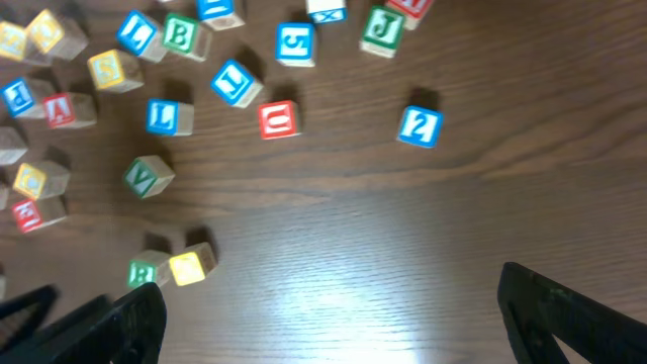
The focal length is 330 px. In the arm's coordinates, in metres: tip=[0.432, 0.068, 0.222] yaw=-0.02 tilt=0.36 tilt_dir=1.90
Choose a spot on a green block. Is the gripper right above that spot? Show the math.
Green block: pixel (180, 25)
Going straight down, the gripper lands at: (351, 195)
Gap right in the image ≈ -0.153 m
Gap up in the image ≈ 0.154 m
Image right, in the arm's axes = (cos(yaw), sin(yaw)) = (cos(-0.02), sin(-0.02)) = (1.000, -0.020)
Image up, in the arm's axes = (-sin(yaw), cos(yaw)) = (0.020, 1.000)
Move = gap right × image right + gap up × image up = -0.153 × (1.000, -0.020) + 0.154 × (0.020, 1.000) = (-0.150, 0.157) m
Goal = tip + move = (0.432, 0.068) + (-0.150, 0.157) = (0.282, 0.225) m
Length of the move = √((-0.150)² + 0.157²) = 0.217 m
Lined up (within 0.02 m)? 0.217 ≥ 0.02, so no
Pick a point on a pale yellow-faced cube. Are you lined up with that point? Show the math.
Pale yellow-faced cube: pixel (194, 263)
Going straight down, the gripper lands at: (351, 195)
Gap right in the image ≈ -0.152 m
Gap up in the image ≈ -0.067 m
Image right, in the arm's axes = (cos(yaw), sin(yaw)) = (cos(-0.02), sin(-0.02)) = (1.000, -0.020)
Image up, in the arm's axes = (-sin(yaw), cos(yaw)) = (0.020, 1.000)
Move = gap right × image right + gap up × image up = -0.152 × (1.000, -0.020) + (-0.067) × (0.020, 1.000) = (-0.153, -0.064) m
Goal = tip + move = (0.432, 0.068) + (-0.153, -0.064) = (0.279, 0.004) m
Length of the move = √((-0.153)² + (-0.064)²) = 0.166 m
Lined up (within 0.02 m)? 0.166 ≥ 0.02, so no
